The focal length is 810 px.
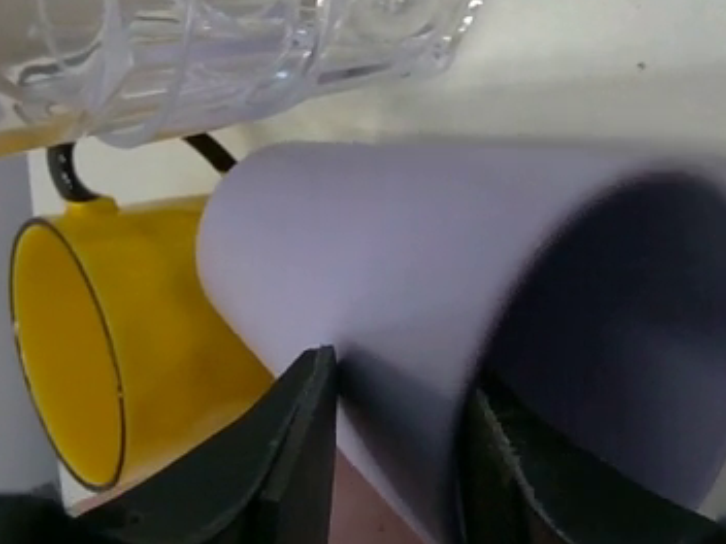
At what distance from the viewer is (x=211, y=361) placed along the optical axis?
9.30 inches

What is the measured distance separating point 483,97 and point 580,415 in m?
0.085

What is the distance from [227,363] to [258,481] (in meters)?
0.159

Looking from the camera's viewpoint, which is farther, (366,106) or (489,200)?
(366,106)

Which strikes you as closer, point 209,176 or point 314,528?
point 314,528

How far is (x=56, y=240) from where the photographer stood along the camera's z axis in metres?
0.252

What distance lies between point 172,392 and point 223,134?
122 mm

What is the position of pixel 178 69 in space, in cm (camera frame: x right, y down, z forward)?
(-3.6, -3.9, 15.7)

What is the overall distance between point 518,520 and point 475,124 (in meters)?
0.160

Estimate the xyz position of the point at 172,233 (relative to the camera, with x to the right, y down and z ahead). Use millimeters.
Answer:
(-57, -12, 247)

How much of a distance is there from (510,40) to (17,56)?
0.381ft

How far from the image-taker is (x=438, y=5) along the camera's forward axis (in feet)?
0.650

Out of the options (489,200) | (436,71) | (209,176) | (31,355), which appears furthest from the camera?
(209,176)

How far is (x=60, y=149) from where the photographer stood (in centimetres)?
24.3

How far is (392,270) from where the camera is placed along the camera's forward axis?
0.140 metres

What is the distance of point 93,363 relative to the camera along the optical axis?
0.948 ft

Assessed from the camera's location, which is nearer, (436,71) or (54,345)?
(436,71)

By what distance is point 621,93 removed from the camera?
0.180 meters

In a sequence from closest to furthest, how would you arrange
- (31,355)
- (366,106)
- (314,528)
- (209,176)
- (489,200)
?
1. (314,528)
2. (489,200)
3. (366,106)
4. (31,355)
5. (209,176)

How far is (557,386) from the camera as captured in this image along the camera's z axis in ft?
0.634

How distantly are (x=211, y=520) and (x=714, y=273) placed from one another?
0.415 ft

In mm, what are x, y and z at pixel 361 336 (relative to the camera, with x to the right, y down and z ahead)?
(0, 11, 141)

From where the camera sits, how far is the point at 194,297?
23.7 cm
